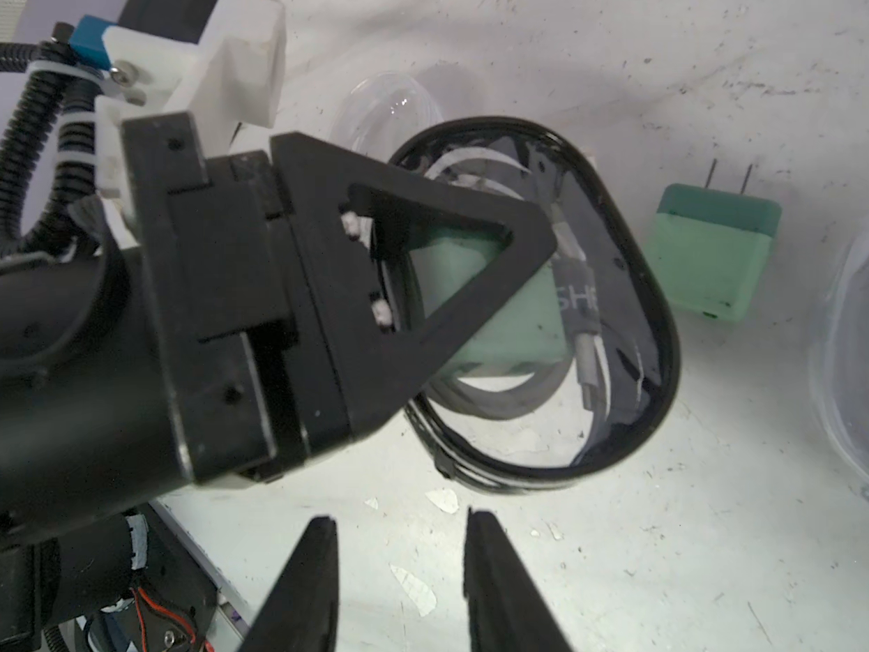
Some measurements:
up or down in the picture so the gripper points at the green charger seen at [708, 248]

up

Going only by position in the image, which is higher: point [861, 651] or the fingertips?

the fingertips

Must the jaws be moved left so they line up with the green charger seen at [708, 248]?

nope

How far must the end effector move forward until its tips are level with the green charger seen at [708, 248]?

109 mm

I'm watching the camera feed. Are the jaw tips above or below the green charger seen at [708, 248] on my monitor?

below

